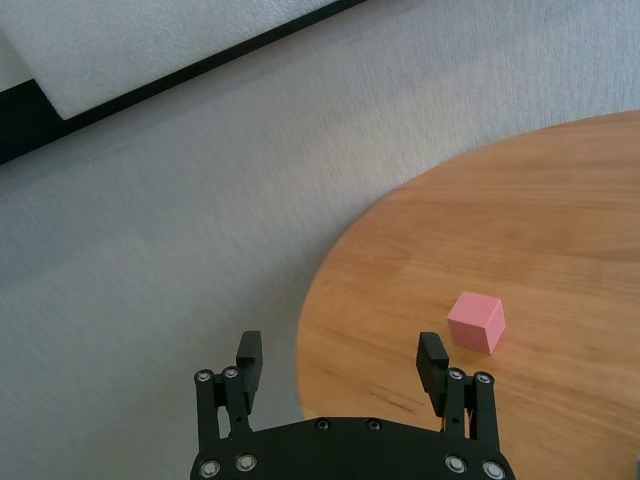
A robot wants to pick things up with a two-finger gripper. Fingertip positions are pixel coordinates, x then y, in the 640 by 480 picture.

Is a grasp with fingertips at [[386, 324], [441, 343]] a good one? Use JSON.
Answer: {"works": false, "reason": "finger_hits_object"}

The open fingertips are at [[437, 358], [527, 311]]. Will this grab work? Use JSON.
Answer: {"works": true}

